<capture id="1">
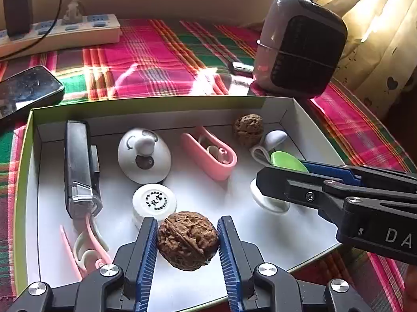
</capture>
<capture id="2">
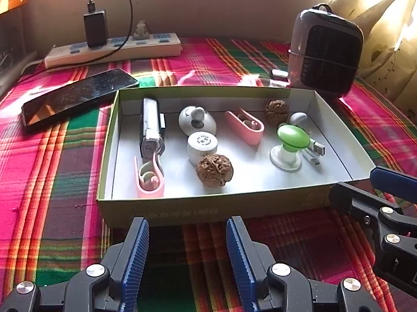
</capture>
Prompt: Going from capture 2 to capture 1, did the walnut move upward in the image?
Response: No.

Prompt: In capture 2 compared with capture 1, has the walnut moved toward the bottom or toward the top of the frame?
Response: Toward the top.

